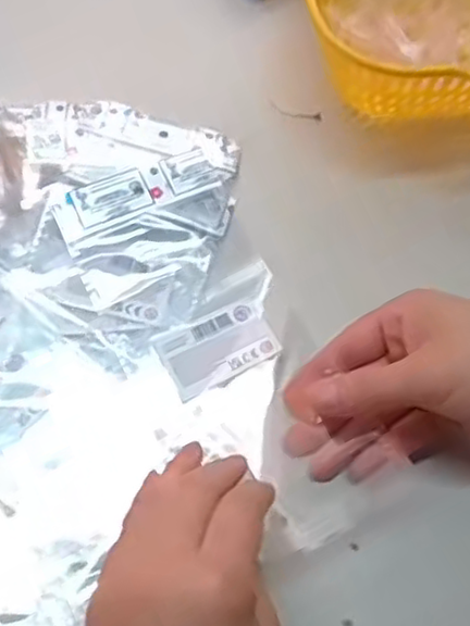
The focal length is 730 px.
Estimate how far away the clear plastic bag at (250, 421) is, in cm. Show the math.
Endpoints: (203, 300), (354, 529)
Real size ≈ 14.6 cm
Size in the image = sqrt((354 - 203)^2 + (529 - 300)^2) = 274 px
Depth = focal length * real size / size in the image = 730 * 14.6 / 274 = 38.9 cm
